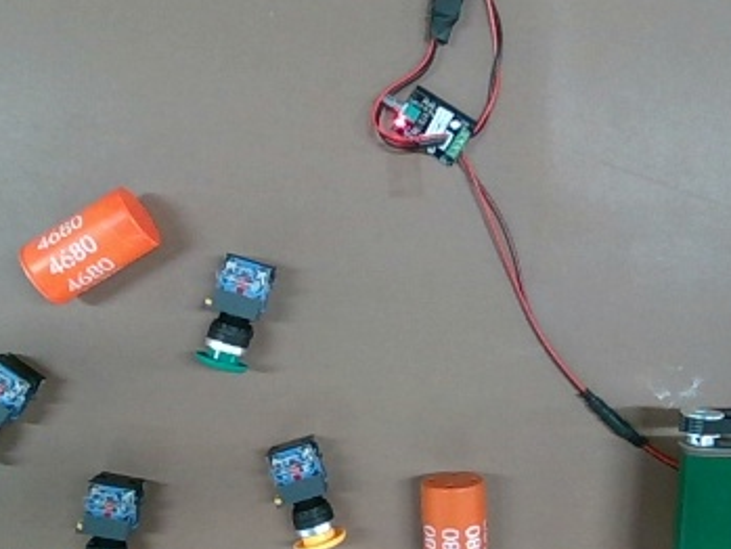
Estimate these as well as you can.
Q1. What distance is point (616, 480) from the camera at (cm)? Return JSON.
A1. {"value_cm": 58.3}

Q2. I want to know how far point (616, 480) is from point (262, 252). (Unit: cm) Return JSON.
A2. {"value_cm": 30.7}

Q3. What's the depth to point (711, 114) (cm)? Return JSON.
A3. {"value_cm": 56.9}

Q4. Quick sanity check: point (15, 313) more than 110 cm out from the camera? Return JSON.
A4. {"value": false}

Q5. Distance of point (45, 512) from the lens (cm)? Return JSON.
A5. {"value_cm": 59.0}

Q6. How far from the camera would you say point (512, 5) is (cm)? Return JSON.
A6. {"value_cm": 56.7}

